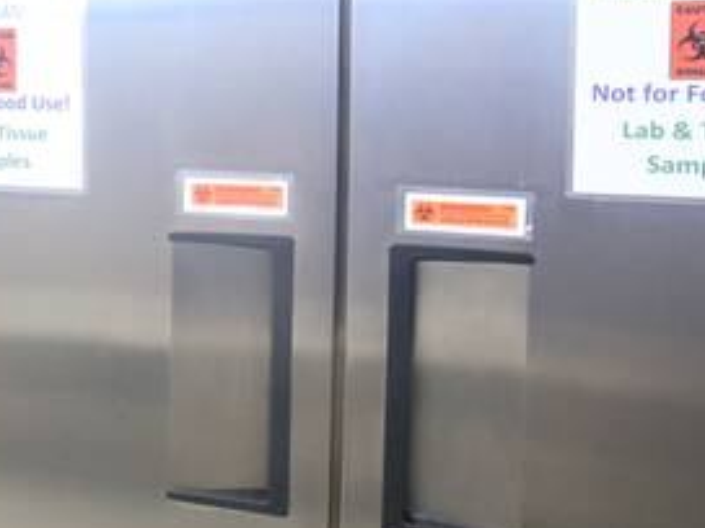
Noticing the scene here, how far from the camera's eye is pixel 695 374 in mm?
1282

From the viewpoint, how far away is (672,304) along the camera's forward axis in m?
1.27

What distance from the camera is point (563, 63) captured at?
1.26 meters

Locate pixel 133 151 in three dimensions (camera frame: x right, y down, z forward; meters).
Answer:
(-0.29, -0.15, 1.33)

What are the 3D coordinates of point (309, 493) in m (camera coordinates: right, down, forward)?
(-0.06, 0.29, 1.34)

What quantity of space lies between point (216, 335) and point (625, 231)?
1.63 ft

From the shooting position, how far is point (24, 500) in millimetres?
1405

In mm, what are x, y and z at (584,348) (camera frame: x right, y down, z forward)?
(251, 95, 1289)

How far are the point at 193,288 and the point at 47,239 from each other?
0.22m

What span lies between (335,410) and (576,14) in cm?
54

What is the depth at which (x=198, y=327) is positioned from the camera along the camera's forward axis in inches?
53.0

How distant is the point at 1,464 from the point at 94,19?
642mm

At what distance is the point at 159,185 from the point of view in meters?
1.33

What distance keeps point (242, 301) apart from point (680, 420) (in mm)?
514

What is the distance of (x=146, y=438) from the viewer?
4.47 ft

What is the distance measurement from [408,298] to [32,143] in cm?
54

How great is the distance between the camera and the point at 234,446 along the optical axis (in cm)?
136

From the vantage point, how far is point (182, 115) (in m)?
1.31
